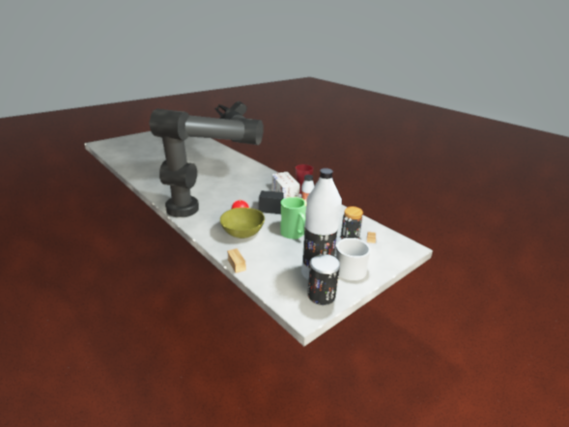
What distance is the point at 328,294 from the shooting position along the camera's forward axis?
944 mm

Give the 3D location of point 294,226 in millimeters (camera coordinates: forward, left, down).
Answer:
(1198, -30, 41)

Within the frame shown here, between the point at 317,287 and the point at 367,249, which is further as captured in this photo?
the point at 367,249

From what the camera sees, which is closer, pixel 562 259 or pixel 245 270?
pixel 245 270

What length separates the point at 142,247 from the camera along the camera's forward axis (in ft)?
7.224

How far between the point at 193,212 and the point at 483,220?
6.910 ft

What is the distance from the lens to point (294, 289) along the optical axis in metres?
1.015

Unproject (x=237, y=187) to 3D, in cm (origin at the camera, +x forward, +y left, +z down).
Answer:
(153.1, 19.1, -10.3)

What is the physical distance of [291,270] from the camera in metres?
1.082

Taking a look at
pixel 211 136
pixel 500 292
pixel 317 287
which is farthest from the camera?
pixel 500 292

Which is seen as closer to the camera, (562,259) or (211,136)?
(211,136)

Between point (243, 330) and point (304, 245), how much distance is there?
32.63 inches

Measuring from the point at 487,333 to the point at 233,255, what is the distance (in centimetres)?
130.4

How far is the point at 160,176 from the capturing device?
1261mm

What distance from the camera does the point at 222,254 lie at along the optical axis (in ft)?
3.736

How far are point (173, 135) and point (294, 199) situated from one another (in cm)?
42.4

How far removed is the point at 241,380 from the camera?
1.472 meters

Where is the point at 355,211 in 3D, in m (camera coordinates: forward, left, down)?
(1.170, -0.216, -0.007)

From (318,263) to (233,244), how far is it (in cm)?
34.8

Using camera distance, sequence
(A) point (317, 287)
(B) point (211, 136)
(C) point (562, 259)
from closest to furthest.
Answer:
(A) point (317, 287) → (B) point (211, 136) → (C) point (562, 259)

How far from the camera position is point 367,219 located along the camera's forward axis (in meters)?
1.344

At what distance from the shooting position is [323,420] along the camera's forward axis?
1.343 meters

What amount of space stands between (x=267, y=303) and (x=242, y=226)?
0.369m
